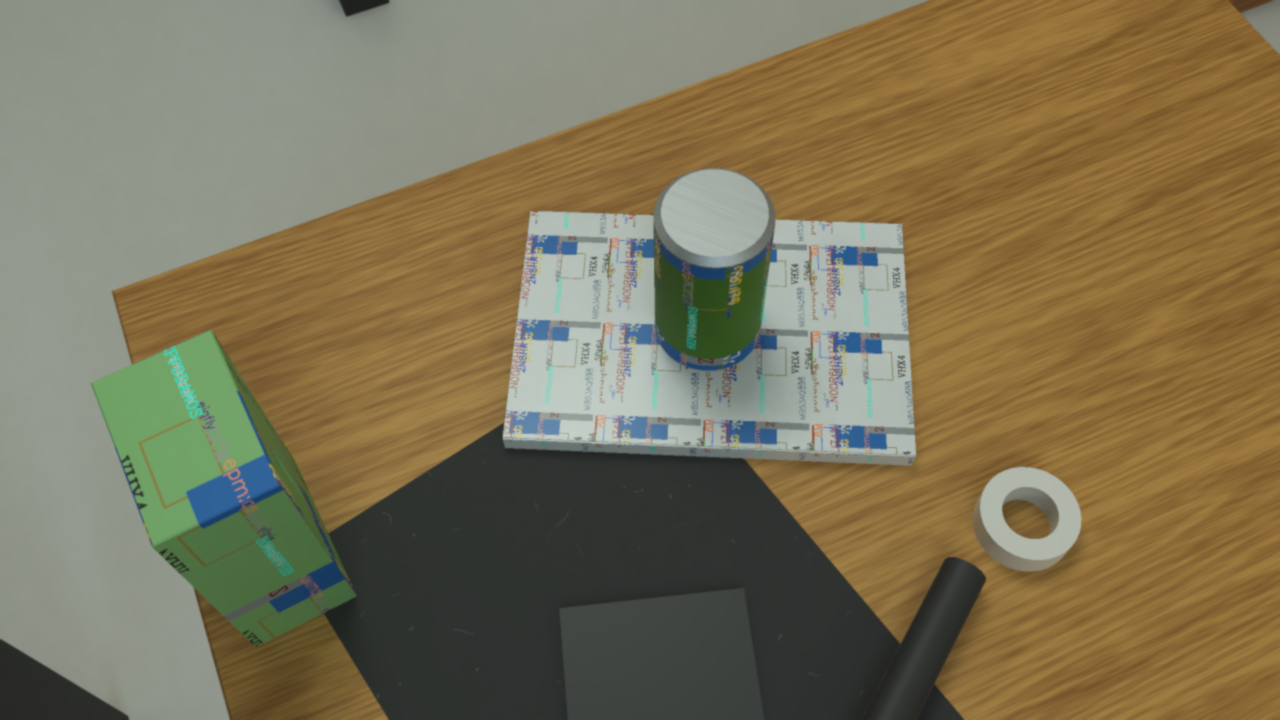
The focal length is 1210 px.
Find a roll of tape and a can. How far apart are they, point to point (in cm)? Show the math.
Roll of tape: at (1038, 494), depth ≈ 70.0 cm
Can: at (711, 267), depth ≈ 63.9 cm
Offset across the image ≈ 23.1 cm
Depth offset = 70.0 − 63.9 = 6.1 cm
Distance = √(offset across the image² + depth offset²) = √(23.1² + 6.1²) = 23.9 cm
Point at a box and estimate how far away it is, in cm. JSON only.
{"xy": [221, 489], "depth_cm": 55.0}
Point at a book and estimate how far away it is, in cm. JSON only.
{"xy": [752, 408], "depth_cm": 73.0}
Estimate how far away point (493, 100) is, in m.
1.85
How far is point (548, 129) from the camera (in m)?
1.82
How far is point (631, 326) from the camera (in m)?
0.76
